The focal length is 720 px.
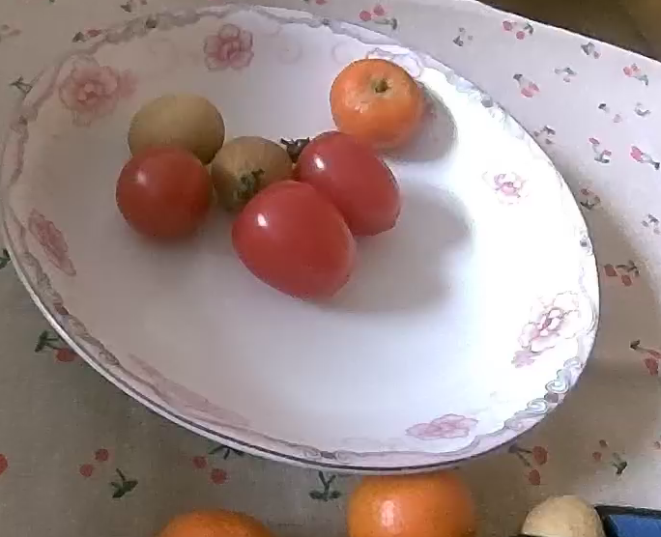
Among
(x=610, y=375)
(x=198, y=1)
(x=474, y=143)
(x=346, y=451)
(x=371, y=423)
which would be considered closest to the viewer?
(x=346, y=451)

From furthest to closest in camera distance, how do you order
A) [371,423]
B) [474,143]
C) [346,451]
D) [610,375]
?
[474,143], [610,375], [371,423], [346,451]

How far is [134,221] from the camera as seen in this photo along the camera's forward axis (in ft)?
0.67

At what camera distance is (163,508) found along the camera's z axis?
17.3cm

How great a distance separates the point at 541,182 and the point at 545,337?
0.215 ft

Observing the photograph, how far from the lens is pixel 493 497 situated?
0.20 m

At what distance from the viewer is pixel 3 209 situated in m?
0.17

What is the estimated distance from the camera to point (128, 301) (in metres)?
0.20

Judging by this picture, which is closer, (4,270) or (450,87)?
(4,270)

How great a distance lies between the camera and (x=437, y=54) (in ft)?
1.13

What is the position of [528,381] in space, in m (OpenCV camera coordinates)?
(0.057, 0.030, 0.200)

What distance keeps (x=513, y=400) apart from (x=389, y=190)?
7.8 cm

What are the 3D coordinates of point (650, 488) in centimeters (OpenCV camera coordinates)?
(11.3, 7.0, 22.4)

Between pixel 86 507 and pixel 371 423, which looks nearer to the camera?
pixel 86 507

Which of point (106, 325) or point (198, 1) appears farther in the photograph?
point (198, 1)

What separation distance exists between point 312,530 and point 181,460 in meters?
0.04

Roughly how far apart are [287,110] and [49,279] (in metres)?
0.13

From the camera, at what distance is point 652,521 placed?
17.3 cm

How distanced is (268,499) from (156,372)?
0.04 meters

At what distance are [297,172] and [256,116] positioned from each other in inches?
1.81

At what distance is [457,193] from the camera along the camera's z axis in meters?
0.27

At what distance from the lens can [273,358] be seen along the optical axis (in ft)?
0.67

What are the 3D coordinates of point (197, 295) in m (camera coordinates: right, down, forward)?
(-0.039, 0.008, 0.209)
